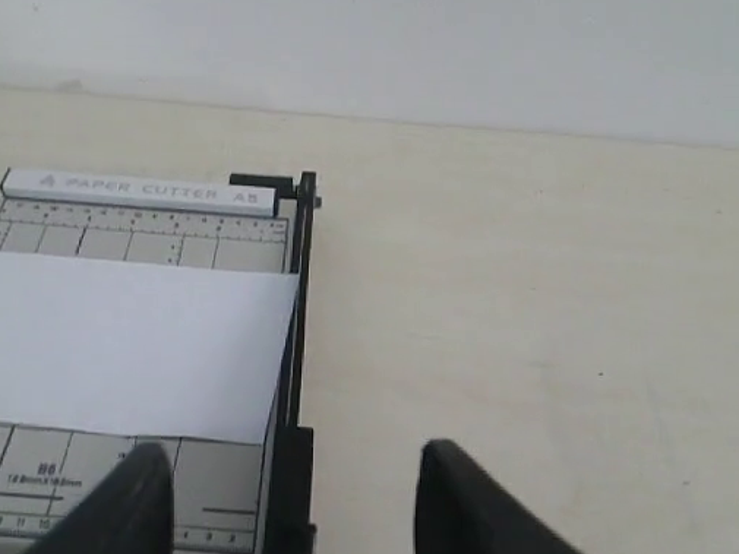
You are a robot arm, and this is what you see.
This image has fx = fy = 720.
The gripper stays where it is. In which sideways direction in the picture should the paper at (x=94, y=345) be moved to line up with it?
Answer: right
Assess: does a 4 in forward motion of the gripper leave the fingertips short of the paper at (x=94, y=345)? Reply YES or NO.
Answer: YES
